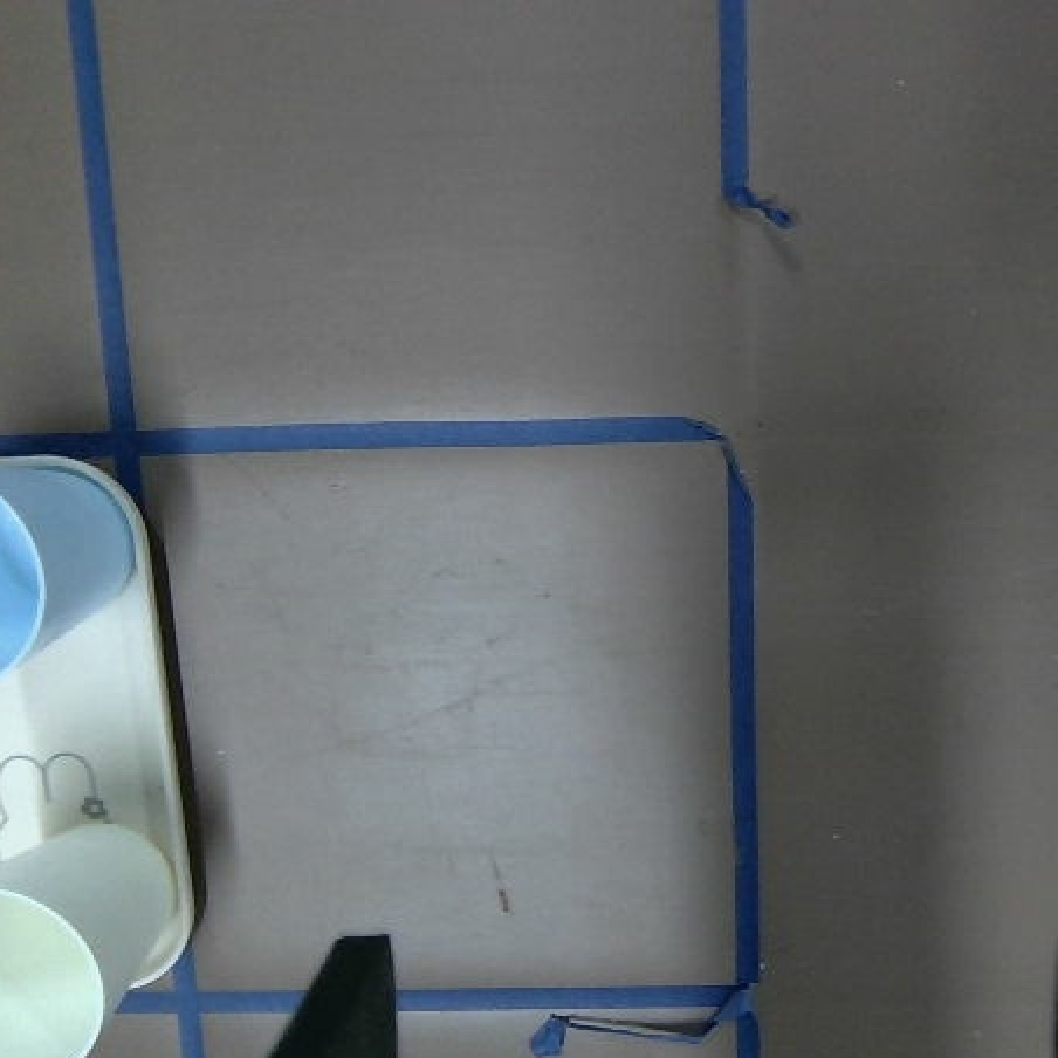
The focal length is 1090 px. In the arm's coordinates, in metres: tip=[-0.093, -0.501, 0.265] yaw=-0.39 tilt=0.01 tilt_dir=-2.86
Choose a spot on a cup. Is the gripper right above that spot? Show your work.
Cup: pixel (19, 960)
Spot straight below the gripper: (692, 628)
Offset right in the picture ~ -0.272 m
Offset up in the picture ~ -0.126 m
Picture right, in the arm's axes = (cos(yaw), sin(yaw)) = (cos(-0.39), sin(-0.39)) = (0.925, -0.380)
Picture up, in the arm's axes = (-sin(yaw), cos(yaw)) = (0.380, 0.925)
Move = offset right * picture right + offset up * picture up = -0.272 * (0.925, -0.380) + (-0.126) * (0.380, 0.925) = (-0.299, -0.013) m
Target = tip + move = (-0.093, -0.501) + (-0.299, -0.013) = (-0.392, -0.514) m
Length of the move = sqrt((-0.299)**2 + (-0.013)**2) = 0.299 m
Lined up (within 0.02 m)? 0.299 >= 0.02, so no
